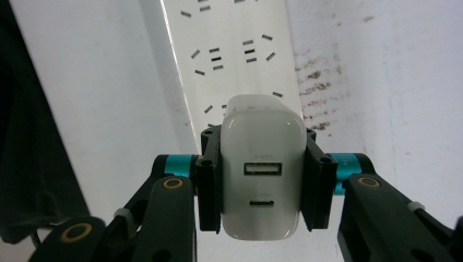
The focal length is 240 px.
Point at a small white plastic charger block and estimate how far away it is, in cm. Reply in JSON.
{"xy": [262, 180], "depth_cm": 8.8}
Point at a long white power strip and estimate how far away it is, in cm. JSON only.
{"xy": [233, 56], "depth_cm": 17.5}
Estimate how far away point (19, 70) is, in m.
0.221
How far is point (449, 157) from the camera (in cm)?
21.6
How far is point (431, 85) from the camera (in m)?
0.203
